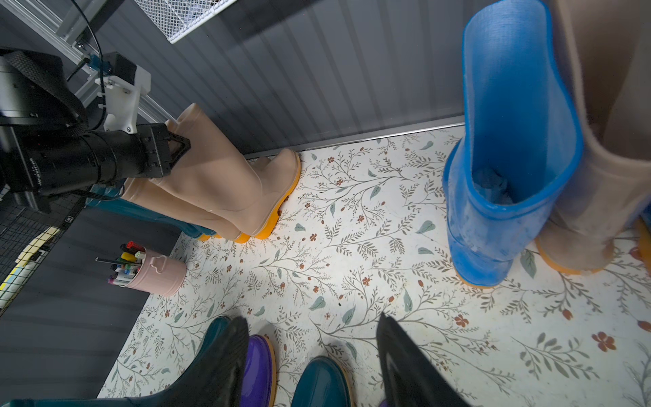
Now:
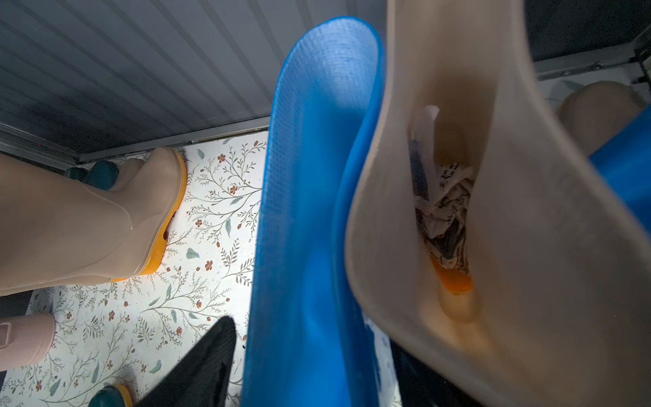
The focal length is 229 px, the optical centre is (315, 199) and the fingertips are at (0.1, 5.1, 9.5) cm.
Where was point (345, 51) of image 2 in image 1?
[504, 19]
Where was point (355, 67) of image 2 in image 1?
[508, 30]
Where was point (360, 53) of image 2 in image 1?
[517, 19]
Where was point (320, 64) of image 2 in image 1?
[483, 30]
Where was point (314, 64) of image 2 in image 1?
[479, 30]
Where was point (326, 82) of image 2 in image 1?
[482, 44]
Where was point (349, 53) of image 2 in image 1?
[507, 20]
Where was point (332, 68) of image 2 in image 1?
[490, 33]
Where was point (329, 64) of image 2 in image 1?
[489, 30]
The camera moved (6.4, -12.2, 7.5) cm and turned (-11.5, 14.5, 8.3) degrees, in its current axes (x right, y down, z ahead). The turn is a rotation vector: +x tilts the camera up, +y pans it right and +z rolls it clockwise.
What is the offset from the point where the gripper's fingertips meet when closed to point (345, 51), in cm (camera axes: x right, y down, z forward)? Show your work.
Match in image 1: (504, 19)
Lens distortion: small, but non-square pixels can throw off triangulation
Depth by eye ≈ 10.1 cm
Right of the camera ≈ 1.4 cm
Down from the camera ≈ -6.1 cm
From the fingertips = (right, down, depth) − fingertips = (1.4, -6.1, 10.1) − (0.1, 5.1, 9.5) = (1.3, -11.2, 0.6) cm
Would closing now pinch that exact spot? no
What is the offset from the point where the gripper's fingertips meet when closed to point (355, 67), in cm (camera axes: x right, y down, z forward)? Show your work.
Match in image 1: (508, 30)
Lens distortion: small, but non-square pixels can throw off triangulation
Depth by eye ≈ 10.4 cm
Right of the camera ≈ 1.8 cm
Down from the camera ≈ -5.6 cm
From the fingertips = (right, down, depth) − fingertips = (1.8, -5.6, 10.4) − (0.1, 5.1, 9.5) = (1.7, -10.7, 0.9) cm
Would closing now pinch that exact spot? no
